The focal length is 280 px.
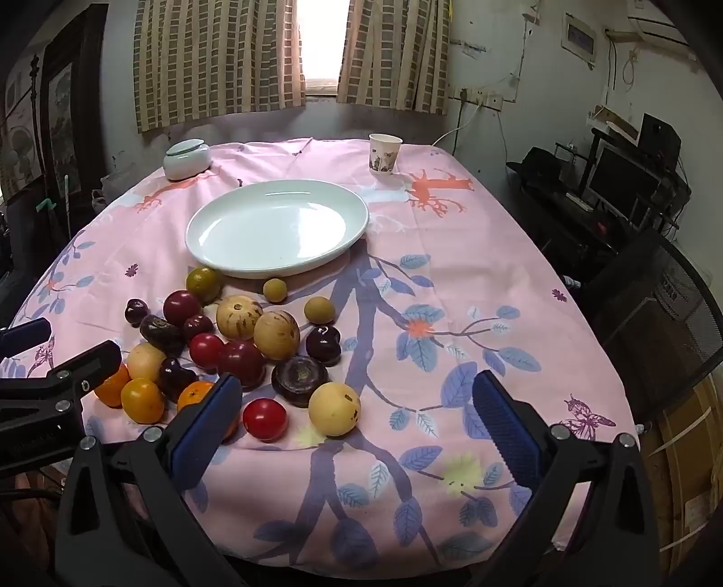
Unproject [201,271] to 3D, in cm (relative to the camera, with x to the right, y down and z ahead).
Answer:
(-16.7, -2.5, 26.4)

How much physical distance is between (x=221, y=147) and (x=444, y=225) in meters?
0.77

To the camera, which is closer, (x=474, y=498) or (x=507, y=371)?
(x=474, y=498)

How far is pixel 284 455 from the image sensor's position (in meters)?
0.15

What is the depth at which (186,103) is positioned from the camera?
3.031ft

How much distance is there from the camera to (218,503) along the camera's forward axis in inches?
4.76

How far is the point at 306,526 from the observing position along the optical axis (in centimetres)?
12.1

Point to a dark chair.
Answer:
[669,316]

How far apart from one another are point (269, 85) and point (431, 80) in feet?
2.24

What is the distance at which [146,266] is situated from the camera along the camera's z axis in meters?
0.32

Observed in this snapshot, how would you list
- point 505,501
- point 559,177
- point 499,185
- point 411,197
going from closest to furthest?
point 505,501
point 411,197
point 559,177
point 499,185

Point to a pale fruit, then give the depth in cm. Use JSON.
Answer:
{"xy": [335, 409], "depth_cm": 17.4}

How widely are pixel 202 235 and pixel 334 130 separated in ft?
3.45

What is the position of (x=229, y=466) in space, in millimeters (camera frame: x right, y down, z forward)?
(-81, 109, 138)

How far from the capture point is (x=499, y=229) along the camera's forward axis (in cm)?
40.9

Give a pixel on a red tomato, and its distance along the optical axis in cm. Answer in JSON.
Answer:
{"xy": [265, 419], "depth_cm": 16.8}

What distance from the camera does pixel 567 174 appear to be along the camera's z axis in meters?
1.05

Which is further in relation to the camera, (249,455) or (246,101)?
(246,101)

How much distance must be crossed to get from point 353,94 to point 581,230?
104.4cm

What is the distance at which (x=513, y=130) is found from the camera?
1073 millimetres

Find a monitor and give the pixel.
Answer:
(624, 181)
